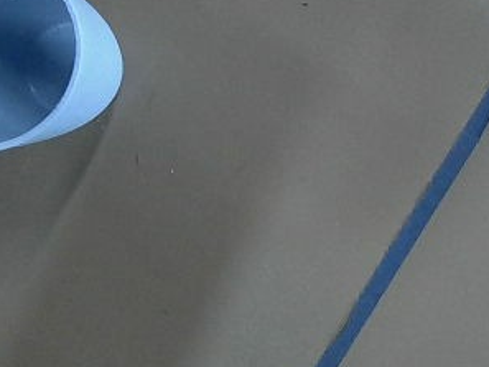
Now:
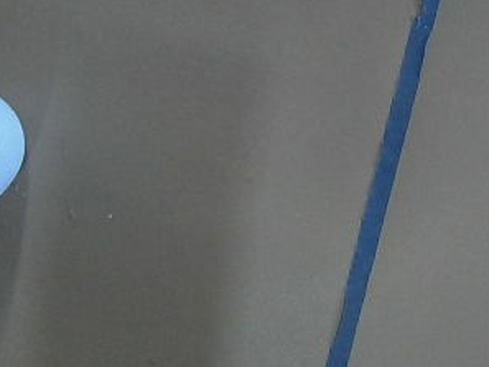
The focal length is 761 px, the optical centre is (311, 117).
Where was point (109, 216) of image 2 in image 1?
[170, 171]
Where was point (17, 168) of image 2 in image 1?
[106, 103]
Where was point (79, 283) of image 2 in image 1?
[124, 221]
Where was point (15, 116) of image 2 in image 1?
[120, 57]
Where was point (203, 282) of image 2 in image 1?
[233, 255]
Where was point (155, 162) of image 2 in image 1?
[227, 136]
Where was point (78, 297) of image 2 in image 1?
[119, 232]
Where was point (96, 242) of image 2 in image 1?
[151, 190]
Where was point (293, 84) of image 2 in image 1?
[368, 109]
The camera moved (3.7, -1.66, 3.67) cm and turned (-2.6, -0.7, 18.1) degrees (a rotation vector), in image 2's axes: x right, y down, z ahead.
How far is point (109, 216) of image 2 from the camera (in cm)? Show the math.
Match in image 1: (170, 171)
Lens distortion: small
Corrected for the turn = (170, 171) rotated by (2.6, 0.7, -18.1) degrees = (198, 176)
Shift in x = 198 − 109 = 89 px
Pixels from centre = 198 − 311 = -113 px
Depth = (focal length × move right − pixels from centre × move ahead) ÷ shift = (761 × 3.7 − (-113) × 3.67) ÷ 89 = (2815.7 − (-414.71)) ÷ 89 = 3230.41 ÷ 89 = 36.3 cm
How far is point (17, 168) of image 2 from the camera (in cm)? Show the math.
Match in image 1: (106, 103)
Lens distortion: small
Corrected for the turn = (106, 103) rotated by (2.6, 0.7, -18.1) degrees = (116, 132)
Shift in x = 116 − 17 = 99 px
Pixels from centre = 116 − 311 = -195 px
Depth = (focal length × move right − pixels from centre × move ahead) ÷ shift = (761 × 3.7 − (-195) × 3.67) ÷ 99 = (2815.7 − (-715.65)) ÷ 99 = 3531.35 ÷ 99 = 35.7 cm
